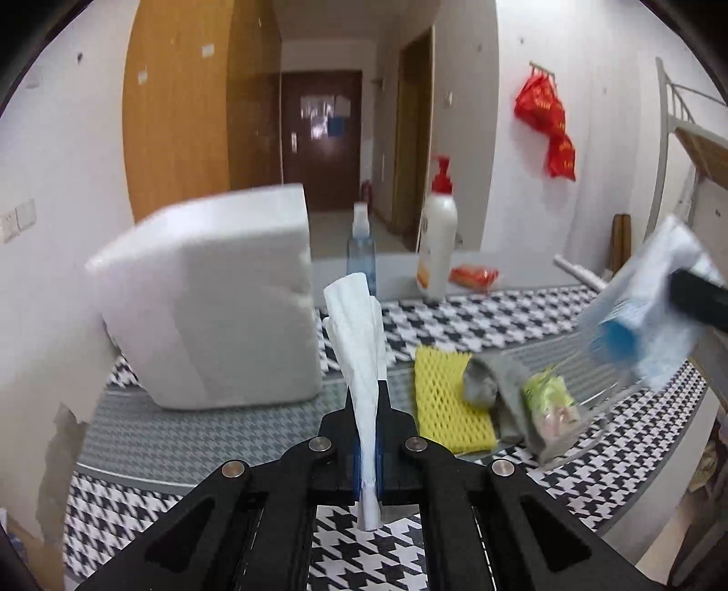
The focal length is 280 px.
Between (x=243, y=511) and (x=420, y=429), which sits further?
(x=420, y=429)

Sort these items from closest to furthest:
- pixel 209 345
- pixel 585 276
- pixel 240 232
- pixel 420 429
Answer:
pixel 240 232, pixel 209 345, pixel 420 429, pixel 585 276

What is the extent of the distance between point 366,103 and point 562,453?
12.980ft

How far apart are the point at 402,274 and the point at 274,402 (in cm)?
30.1

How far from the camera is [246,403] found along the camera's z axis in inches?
9.11

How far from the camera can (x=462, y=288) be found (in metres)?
0.42

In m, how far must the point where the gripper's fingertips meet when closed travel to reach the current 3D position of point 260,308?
0.10

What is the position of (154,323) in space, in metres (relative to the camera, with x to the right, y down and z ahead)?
(-0.156, 0.006, 0.163)

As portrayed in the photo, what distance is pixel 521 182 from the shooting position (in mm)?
1219

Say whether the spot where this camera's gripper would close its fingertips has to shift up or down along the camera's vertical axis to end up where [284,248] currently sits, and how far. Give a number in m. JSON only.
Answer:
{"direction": "up", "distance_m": 0.076}

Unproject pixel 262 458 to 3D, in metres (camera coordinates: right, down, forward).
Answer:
(-0.084, 0.115, 0.194)

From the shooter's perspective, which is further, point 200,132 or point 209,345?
point 200,132

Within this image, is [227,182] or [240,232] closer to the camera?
[240,232]

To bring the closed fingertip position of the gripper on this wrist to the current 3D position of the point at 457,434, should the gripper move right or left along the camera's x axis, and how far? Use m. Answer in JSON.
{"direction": "right", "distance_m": 0.073}

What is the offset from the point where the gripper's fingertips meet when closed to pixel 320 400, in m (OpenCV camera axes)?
(-0.042, 0.043, 0.118)

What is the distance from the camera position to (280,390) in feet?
0.76

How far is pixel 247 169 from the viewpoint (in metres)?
1.42

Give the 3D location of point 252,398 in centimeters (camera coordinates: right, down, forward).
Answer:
(-10.2, 7.4, 22.9)

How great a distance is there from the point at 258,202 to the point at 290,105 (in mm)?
3627

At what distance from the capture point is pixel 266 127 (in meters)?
1.99

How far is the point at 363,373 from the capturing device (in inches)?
4.10

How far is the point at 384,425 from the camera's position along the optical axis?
0.291 feet

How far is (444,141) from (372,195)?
6.822 feet

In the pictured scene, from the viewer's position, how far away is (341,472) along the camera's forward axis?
0.239ft

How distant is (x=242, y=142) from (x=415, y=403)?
160.4cm

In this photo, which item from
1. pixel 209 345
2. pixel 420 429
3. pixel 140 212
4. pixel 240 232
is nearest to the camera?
pixel 240 232

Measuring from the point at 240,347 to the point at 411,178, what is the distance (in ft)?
9.23
